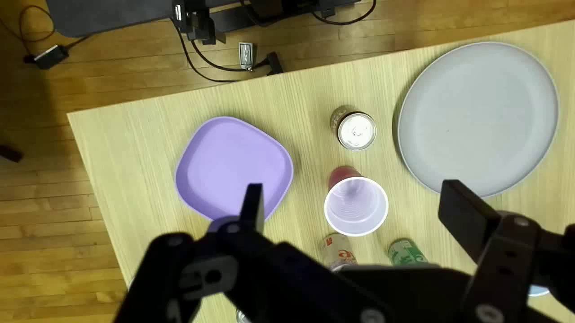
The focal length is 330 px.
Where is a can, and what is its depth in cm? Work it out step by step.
Position in the image: (352, 124)
Opposite edges: (343, 146), (360, 111)
Size in the image = sqrt((360 - 343)^2 + (146 - 111)^2) = 39 px
True size ≈ 5.2 cm
Distance from the camera = focal length * true size / size in the image = 330 * 5.2 / 39 = 44.0 cm
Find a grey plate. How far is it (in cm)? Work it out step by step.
Position in the image: (479, 113)
Opposite edges: (401, 110), (556, 126)
Size in the image = sqrt((556 - 401)^2 + (126 - 110)^2) = 156 px
True size ≈ 26.3 cm
Distance from the camera = focal length * true size / size in the image = 330 * 26.3 / 156 = 55.6 cm
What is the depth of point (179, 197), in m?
0.599
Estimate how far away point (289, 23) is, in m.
1.204
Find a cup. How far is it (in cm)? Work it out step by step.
Position in the image: (356, 205)
Opposite edges: (336, 230), (369, 178)
Size in the image = sqrt((369 - 336)^2 + (230 - 178)^2) = 62 px
True size ≈ 9.9 cm
Distance from the camera = focal length * true size / size in the image = 330 * 9.9 / 62 = 52.7 cm
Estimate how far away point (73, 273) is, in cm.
148.6
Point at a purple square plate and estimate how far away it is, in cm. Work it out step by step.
Position in the image: (234, 157)
Opposite edges: (187, 146), (280, 201)
Size in the image = sqrt((280 - 187)^2 + (201 - 146)^2) = 108 px
True size ≈ 18.6 cm
Distance from the camera = focal length * true size / size in the image = 330 * 18.6 / 108 = 56.8 cm
